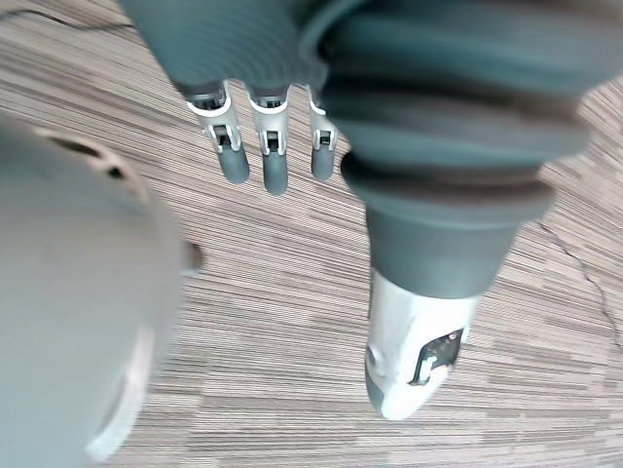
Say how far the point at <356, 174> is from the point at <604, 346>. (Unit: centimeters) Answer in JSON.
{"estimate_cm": 154.2}
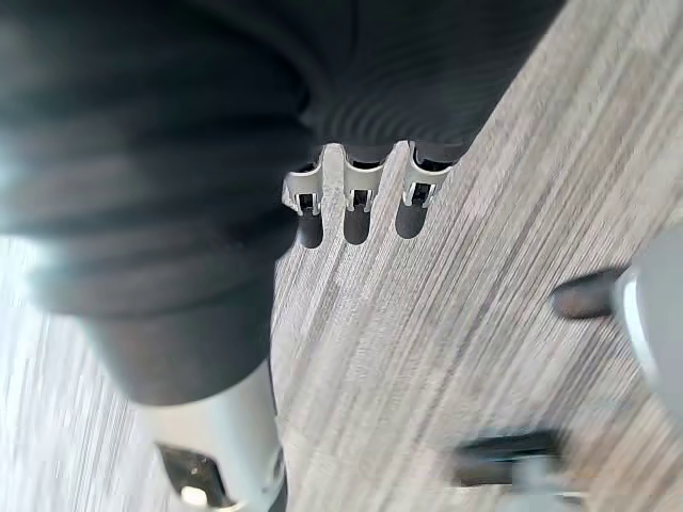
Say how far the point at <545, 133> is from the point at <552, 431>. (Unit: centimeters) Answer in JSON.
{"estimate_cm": 48.0}
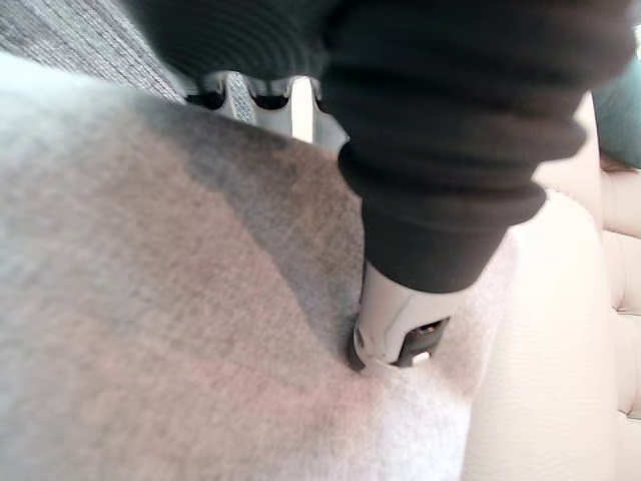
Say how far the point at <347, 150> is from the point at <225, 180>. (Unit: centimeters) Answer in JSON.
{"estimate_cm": 5.0}
